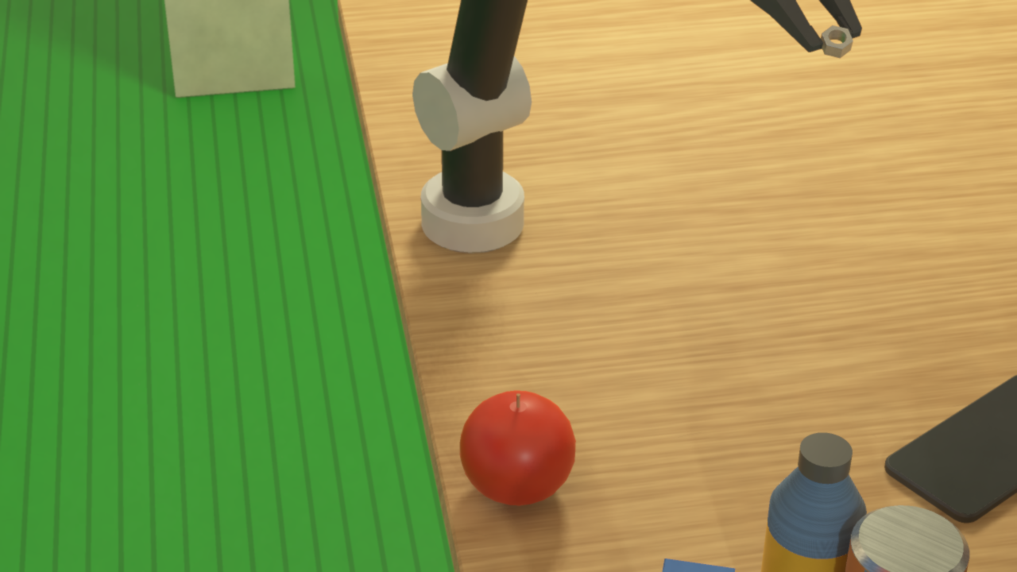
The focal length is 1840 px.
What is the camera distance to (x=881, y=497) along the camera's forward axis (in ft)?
4.064

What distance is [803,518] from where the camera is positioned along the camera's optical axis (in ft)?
3.479

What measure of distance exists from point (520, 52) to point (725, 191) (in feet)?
0.959

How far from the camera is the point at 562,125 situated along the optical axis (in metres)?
1.625

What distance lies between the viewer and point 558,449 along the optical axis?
1.196 metres

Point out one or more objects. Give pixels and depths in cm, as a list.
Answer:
- nut (834, 48): 105.3 cm

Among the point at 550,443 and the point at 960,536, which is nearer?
the point at 960,536

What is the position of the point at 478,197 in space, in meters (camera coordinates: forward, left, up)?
(1.451, 0.024, 0.070)

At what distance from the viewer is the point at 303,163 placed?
290.7cm

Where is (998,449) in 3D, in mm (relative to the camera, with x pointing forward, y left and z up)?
(1267, -338, -113)

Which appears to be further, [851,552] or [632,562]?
[632,562]

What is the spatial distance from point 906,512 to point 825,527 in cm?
4.6

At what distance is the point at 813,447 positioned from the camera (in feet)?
3.468

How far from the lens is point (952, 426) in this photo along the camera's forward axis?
128.6cm

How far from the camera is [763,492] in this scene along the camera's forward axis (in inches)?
48.92

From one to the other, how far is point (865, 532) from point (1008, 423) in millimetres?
296

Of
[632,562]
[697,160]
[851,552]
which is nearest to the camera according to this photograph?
[851,552]

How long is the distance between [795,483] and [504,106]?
1.499 feet
